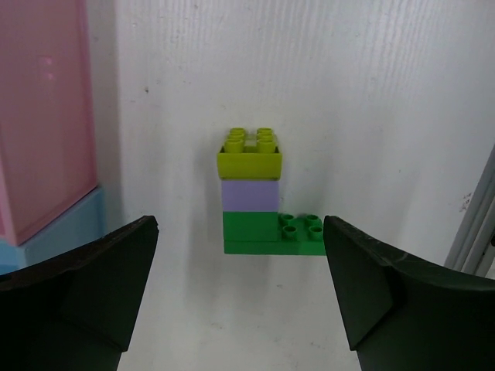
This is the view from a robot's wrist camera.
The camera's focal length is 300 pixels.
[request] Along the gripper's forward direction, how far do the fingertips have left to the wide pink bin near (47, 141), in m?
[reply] Moving straight along its axis, the tool tip reaches the level of the wide pink bin near (47, 141) after 0.029 m.
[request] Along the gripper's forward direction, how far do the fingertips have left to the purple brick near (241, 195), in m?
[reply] Moving straight along its axis, the tool tip reaches the level of the purple brick near (241, 195) after 0.019 m.
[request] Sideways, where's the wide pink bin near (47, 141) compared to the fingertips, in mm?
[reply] In the left-right direction, the wide pink bin near (47, 141) is displaced from the claw by 93 mm to the left.
